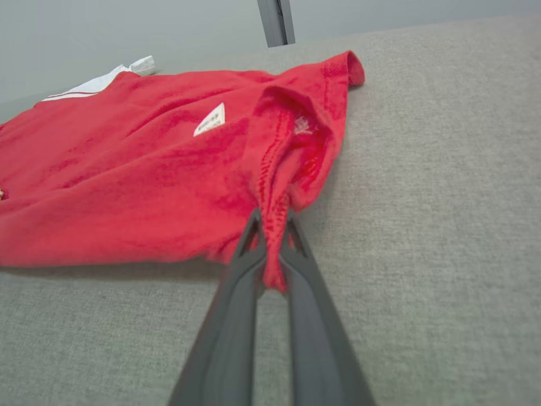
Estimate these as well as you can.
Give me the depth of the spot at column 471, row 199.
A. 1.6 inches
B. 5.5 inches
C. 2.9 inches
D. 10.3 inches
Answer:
B
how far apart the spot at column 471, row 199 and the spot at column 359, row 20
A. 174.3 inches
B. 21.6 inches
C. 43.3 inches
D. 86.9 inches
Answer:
B
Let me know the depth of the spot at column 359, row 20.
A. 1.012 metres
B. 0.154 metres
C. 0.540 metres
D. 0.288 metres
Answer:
C
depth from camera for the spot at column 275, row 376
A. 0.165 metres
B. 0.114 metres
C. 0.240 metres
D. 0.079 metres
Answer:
B
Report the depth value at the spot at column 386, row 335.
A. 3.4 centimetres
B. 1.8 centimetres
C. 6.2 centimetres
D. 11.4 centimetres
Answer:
D
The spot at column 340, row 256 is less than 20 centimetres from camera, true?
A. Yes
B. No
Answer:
A
